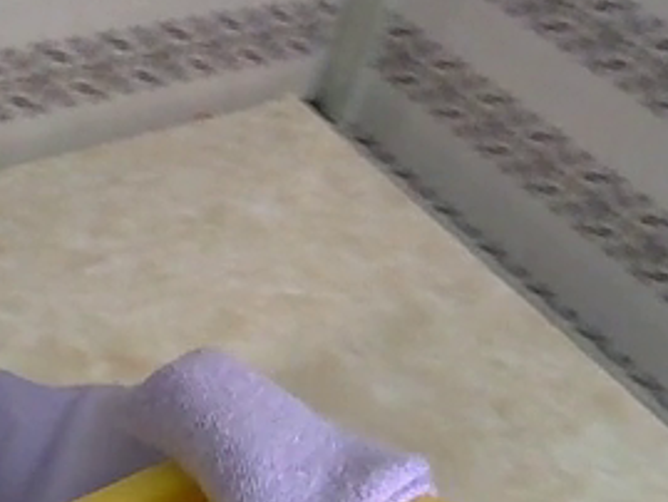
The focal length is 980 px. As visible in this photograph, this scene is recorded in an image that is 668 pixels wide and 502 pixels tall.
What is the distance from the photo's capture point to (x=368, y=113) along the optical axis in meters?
1.006

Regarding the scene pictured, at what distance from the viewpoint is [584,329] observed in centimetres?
89.2

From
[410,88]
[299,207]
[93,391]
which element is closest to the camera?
[93,391]

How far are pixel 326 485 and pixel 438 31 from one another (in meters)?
0.869

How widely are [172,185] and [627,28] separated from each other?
38.8 centimetres

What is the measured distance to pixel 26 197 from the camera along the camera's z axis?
75.5cm

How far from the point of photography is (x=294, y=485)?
0.078m

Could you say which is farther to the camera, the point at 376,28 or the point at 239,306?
the point at 376,28

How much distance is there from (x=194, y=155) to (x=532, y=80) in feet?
0.988

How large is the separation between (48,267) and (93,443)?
0.530ft

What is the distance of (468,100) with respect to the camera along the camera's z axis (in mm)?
912

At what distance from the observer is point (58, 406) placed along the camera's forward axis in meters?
0.613

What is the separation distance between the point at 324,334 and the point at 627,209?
280 millimetres

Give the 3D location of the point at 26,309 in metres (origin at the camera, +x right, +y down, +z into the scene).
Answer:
(-0.214, 0.040, 0.674)

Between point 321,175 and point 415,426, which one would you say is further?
point 321,175

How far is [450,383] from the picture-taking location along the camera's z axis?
743 mm

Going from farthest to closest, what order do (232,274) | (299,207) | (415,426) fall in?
1. (299,207)
2. (232,274)
3. (415,426)

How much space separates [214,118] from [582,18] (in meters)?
0.339

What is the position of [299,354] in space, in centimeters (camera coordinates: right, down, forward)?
(-2.6, 7.3, 71.8)

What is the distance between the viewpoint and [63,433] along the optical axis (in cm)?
60.0

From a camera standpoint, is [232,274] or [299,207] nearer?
[232,274]

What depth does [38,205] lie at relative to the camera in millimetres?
751

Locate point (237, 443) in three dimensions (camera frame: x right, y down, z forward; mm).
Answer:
(-8, 16, 82)
